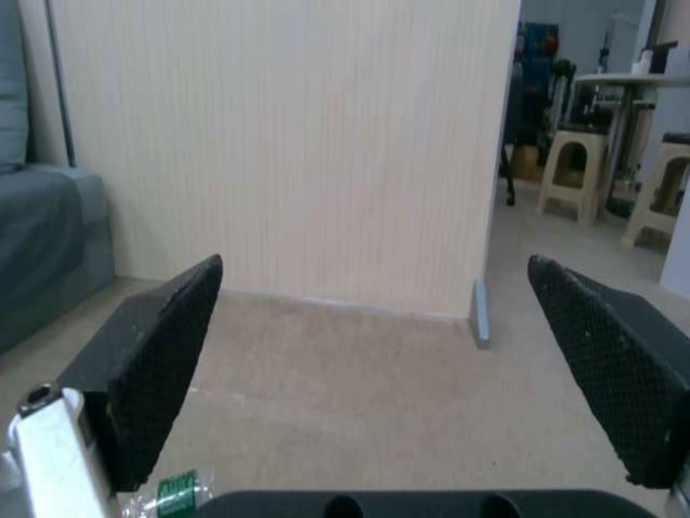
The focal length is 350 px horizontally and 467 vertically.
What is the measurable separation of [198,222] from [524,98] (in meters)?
5.766

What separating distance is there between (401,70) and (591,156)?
80.35 inches

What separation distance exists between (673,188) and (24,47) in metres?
3.089

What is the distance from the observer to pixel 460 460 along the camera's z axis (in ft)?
2.339

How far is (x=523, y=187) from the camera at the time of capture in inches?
132.97

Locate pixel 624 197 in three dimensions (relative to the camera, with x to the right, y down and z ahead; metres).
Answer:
(2.255, -0.378, 2.790)

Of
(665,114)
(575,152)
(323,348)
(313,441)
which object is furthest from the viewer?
(665,114)

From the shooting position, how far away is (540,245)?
199.2cm

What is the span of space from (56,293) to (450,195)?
1.209 meters

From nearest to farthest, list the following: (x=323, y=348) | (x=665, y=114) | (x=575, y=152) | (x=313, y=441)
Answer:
1. (x=313, y=441)
2. (x=323, y=348)
3. (x=575, y=152)
4. (x=665, y=114)

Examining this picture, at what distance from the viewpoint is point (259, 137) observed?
1085 mm

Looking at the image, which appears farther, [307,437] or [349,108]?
[349,108]

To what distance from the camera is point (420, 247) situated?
1.128 m

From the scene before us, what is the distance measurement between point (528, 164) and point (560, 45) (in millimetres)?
3563

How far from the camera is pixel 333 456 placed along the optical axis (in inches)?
27.49

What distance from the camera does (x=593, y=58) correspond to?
5507mm

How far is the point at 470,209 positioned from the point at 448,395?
1.438 ft

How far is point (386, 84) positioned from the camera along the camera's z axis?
39.20 inches

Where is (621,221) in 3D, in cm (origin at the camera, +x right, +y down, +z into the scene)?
(202.9, -20.8, 253.8)

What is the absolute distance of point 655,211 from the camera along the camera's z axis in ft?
6.645

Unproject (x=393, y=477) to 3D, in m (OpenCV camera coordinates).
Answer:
(0.091, 0.316, 0.671)

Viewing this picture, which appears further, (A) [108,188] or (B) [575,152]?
(B) [575,152]

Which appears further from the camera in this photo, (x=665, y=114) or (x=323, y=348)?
(x=665, y=114)
